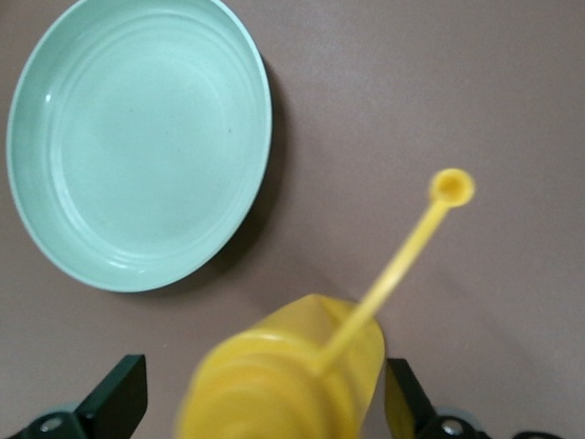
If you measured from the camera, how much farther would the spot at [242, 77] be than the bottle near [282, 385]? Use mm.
136mm
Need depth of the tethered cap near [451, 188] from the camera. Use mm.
220mm
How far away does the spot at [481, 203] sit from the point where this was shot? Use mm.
217mm
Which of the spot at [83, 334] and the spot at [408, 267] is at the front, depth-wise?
the spot at [408, 267]
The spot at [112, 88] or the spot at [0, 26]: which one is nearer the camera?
the spot at [112, 88]
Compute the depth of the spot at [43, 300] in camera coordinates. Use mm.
306mm
